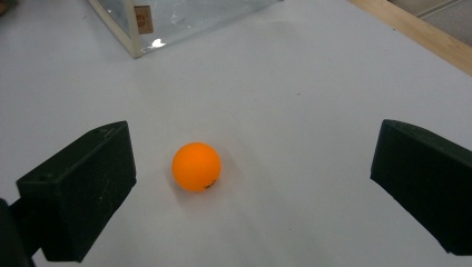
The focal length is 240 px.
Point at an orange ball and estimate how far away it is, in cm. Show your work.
Pixel: (195, 164)
Opposite edges: (178, 184), (213, 149)
Size in the image = sqrt((213 - 178)^2 + (184 - 149)^2) = 49 px
Actual size: about 3.8 cm
Distance from the camera = focal length * actual size / size in the image = 240 * 3.8 / 49 = 18.6 cm
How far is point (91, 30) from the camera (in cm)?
32.5
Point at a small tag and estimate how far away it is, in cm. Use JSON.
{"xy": [143, 16], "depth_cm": 26.9}
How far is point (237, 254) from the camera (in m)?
0.184
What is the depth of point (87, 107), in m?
0.255
